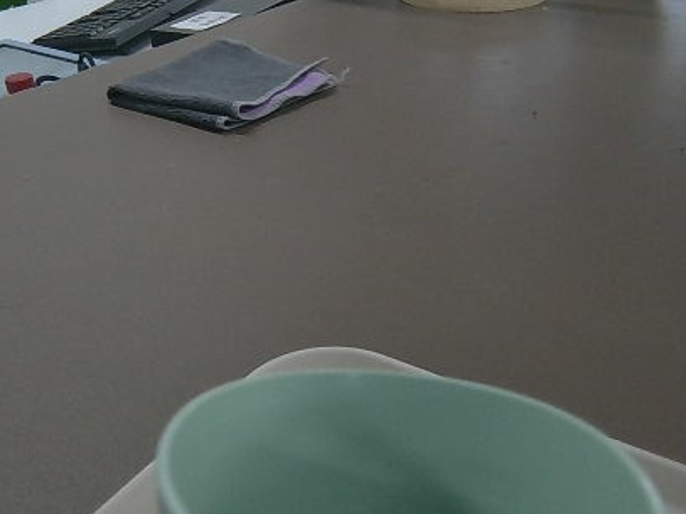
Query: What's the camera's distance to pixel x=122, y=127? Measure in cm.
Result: 51.3 cm
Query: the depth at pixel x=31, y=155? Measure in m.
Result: 0.474 m
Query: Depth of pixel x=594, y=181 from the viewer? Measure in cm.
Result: 42.5 cm
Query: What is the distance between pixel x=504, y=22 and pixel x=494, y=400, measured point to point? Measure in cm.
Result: 61.8 cm
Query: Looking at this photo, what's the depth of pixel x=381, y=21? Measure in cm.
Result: 73.1 cm
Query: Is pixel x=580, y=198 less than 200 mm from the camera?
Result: nope
